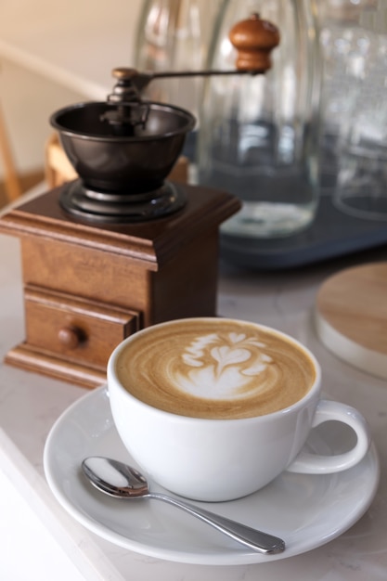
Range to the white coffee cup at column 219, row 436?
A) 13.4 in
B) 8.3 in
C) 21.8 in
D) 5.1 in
C
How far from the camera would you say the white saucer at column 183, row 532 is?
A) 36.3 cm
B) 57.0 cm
B
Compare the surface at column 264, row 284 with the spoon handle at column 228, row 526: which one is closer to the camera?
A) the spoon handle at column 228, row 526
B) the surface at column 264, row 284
A
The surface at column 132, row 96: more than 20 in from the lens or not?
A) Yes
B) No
A
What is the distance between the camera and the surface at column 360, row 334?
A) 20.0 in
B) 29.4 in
B
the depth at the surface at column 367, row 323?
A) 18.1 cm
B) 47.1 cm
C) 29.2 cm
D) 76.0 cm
D
